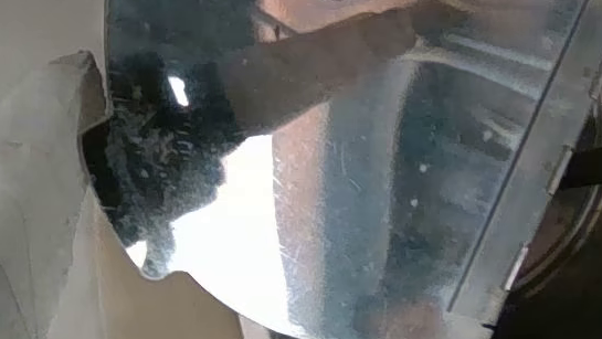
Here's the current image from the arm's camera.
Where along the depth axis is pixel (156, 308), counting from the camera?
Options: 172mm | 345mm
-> 172mm
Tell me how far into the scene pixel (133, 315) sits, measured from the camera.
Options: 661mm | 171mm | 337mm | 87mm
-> 171mm
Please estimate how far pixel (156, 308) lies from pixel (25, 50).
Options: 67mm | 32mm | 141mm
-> 67mm
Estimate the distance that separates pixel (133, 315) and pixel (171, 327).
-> 9mm
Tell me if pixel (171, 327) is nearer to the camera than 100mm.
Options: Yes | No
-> No
